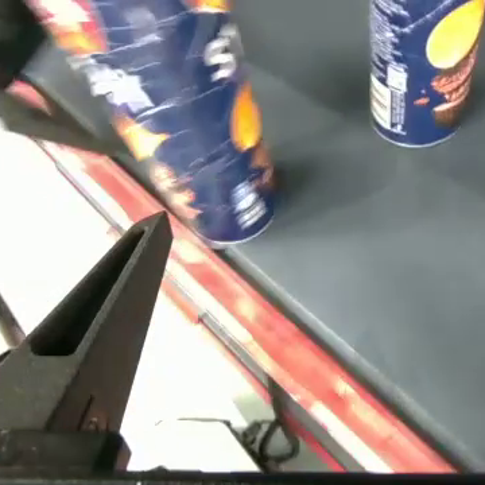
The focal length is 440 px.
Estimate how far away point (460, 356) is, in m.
0.23
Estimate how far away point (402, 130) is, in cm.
29.6
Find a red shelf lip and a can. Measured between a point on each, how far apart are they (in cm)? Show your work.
Red shelf lip: pixel (325, 390), depth ≈ 23.6 cm
Can: pixel (423, 28), depth ≈ 23.2 cm
Difference in the image plane ≈ 19.8 cm
Depth difference = 23.6 − 23.2 = 0.4 cm
Distance = √(difference in the image plane² + depth difference²) = √(19.8² + 0.4²) = 19.8 cm
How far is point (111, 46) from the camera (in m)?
0.15
